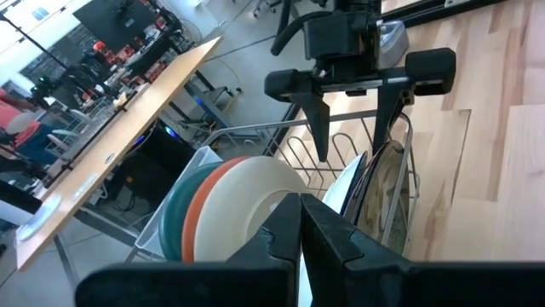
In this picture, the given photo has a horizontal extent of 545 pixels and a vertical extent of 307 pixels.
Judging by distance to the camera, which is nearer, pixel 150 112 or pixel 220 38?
pixel 150 112

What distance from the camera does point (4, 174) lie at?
7.209ft

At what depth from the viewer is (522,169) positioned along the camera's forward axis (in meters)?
0.322

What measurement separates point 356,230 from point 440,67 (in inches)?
8.67

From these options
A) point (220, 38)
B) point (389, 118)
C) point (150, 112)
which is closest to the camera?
point (389, 118)

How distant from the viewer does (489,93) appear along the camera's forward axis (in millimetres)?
410

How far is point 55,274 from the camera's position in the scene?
2.872 m

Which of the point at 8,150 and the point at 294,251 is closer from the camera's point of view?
the point at 294,251

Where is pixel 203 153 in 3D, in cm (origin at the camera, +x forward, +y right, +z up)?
(48.6, -12.5, 0.5)

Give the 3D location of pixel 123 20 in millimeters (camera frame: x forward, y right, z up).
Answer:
(2521, -1394, 1255)

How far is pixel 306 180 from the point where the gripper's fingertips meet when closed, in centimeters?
40.7

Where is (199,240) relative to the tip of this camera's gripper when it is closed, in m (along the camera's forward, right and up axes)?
(0.170, -0.087, -0.067)

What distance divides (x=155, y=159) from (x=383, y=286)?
257.6cm

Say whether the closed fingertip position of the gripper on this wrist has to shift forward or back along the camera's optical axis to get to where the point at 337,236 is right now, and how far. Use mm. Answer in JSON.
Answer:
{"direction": "back", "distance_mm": 40}

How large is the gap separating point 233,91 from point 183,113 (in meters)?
0.632

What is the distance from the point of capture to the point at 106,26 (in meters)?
2.437

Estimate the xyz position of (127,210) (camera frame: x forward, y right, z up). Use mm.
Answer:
(2125, -1144, -418)

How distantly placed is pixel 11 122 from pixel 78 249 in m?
1.488

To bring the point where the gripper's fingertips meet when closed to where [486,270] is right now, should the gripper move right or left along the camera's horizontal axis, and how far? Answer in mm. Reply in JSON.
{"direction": "right", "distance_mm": 17}

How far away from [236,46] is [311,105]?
14.705ft

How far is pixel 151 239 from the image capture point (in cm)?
39.7

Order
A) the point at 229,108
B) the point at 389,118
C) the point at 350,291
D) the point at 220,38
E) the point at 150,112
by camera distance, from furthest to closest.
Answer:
the point at 229,108, the point at 220,38, the point at 150,112, the point at 389,118, the point at 350,291

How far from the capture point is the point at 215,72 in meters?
3.780

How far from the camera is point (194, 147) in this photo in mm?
2786

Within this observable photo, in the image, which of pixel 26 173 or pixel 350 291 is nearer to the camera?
pixel 350 291

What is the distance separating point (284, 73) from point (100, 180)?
5.179 feet

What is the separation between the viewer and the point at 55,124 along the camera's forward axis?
2284 millimetres
